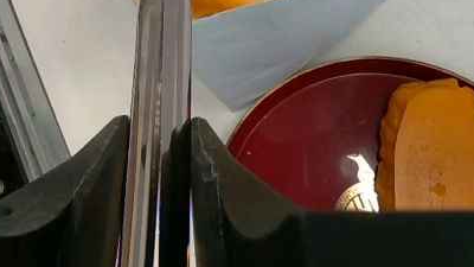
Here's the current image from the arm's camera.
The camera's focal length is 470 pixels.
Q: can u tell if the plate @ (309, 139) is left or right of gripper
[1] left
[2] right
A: 2
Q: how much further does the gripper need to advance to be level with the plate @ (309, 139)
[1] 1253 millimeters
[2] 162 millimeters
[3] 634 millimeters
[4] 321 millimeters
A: 2
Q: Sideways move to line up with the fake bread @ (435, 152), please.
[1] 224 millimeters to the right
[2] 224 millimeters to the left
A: 1
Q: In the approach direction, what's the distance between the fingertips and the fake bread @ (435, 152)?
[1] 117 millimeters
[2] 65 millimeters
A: 1
